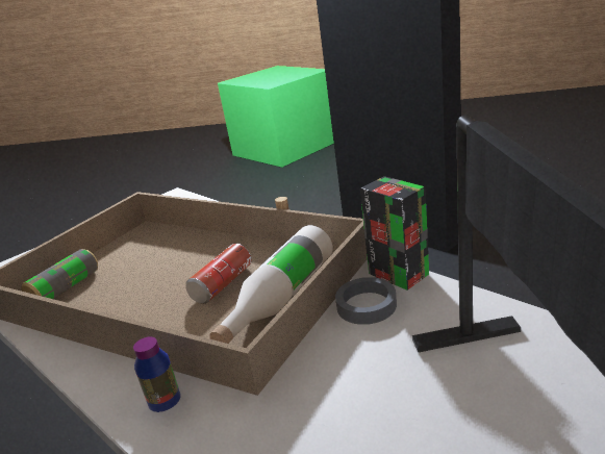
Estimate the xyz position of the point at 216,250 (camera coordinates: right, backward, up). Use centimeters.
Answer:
(-17.9, -115.8, -4.9)

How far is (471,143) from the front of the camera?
1.972 ft

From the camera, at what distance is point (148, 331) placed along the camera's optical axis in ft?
2.694

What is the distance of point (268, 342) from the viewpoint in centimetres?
76.8

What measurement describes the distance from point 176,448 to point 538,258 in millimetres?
503

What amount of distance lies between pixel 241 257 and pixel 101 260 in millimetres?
348

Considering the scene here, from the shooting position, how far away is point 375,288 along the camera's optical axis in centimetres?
93.0

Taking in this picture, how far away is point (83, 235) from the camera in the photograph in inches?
47.40

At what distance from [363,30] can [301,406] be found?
5.314ft

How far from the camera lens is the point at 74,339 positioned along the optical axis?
94.4 centimetres

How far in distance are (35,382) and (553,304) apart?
1.805 meters

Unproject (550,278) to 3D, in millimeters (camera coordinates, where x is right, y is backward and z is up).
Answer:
(217, -456, -45)

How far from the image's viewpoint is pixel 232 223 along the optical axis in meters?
1.202

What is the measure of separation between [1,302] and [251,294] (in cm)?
46.9

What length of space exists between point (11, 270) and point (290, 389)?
63.4 cm

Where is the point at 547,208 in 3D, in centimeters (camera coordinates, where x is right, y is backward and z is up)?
(20.9, -44.4, 1.6)

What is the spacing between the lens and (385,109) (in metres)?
2.082

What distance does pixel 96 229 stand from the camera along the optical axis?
4.032ft
